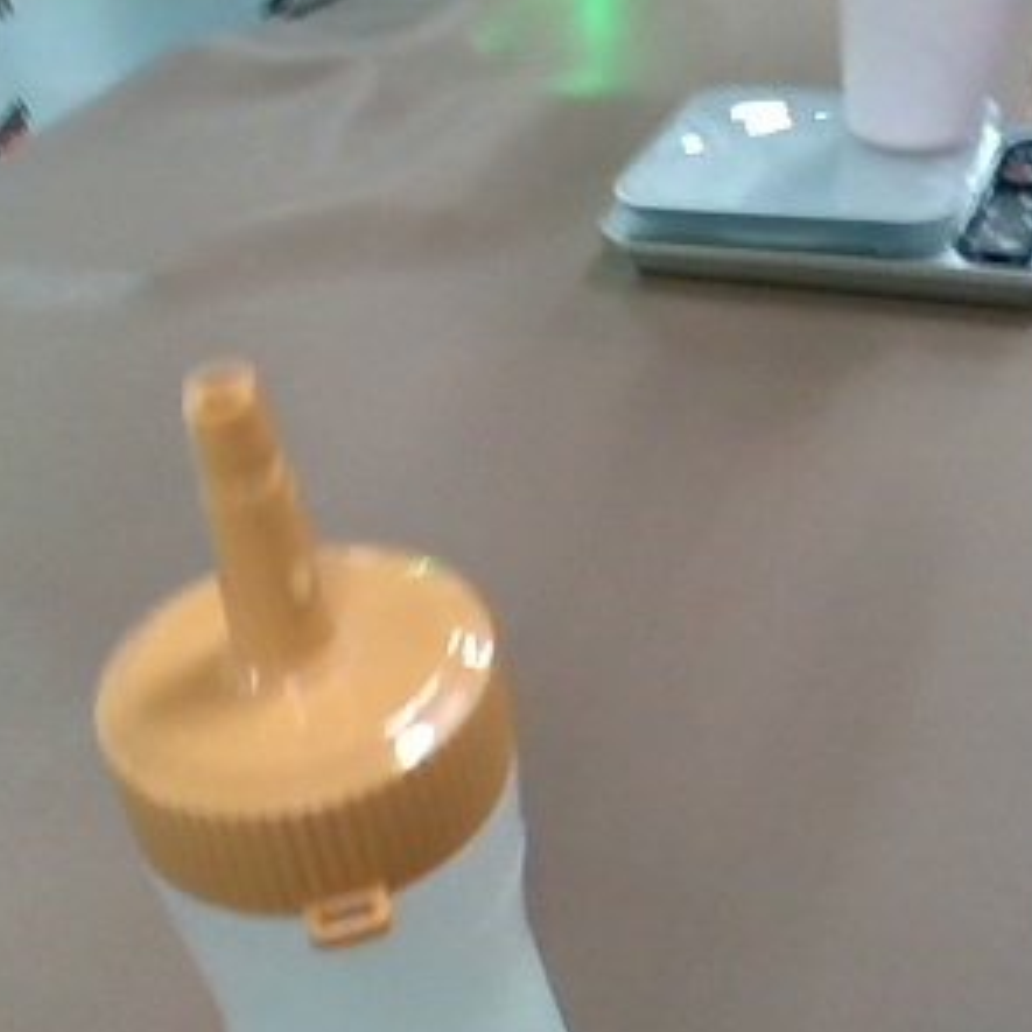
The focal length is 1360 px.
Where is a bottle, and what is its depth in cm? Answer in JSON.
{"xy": [302, 718], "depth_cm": 16.2}
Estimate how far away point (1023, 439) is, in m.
0.469
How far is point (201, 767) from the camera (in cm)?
16.0
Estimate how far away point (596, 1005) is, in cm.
31.5
